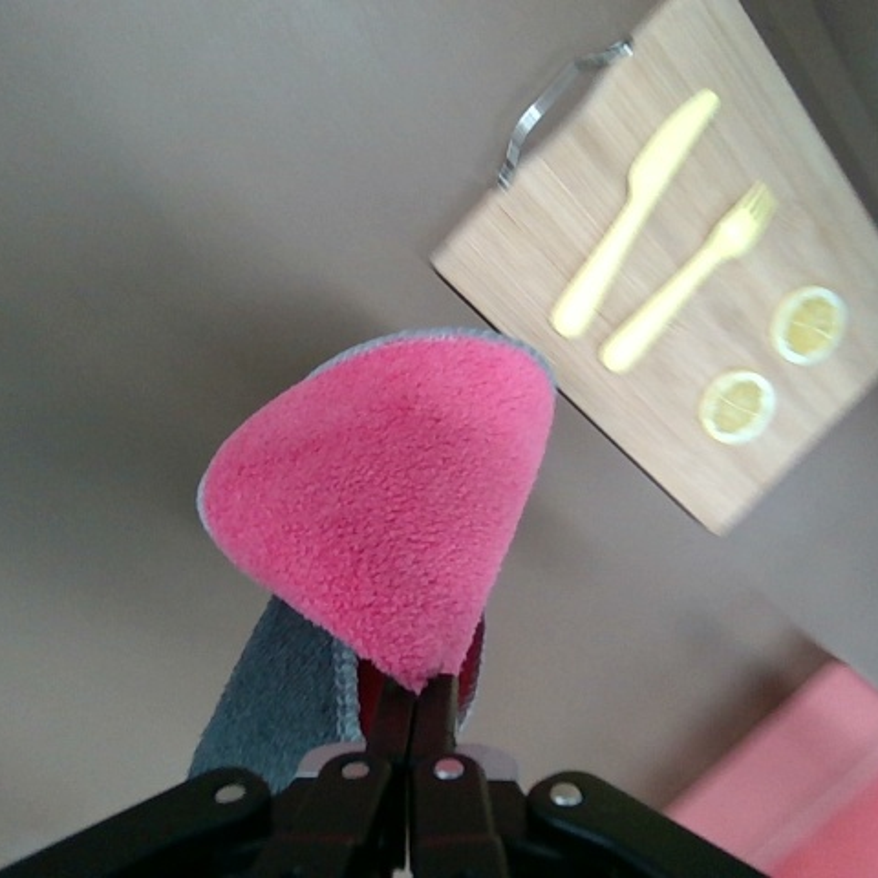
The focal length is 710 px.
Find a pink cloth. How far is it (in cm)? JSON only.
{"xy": [370, 494], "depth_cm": 16.5}
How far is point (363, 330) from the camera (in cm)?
45.3
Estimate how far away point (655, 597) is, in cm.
61.0
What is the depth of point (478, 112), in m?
0.417
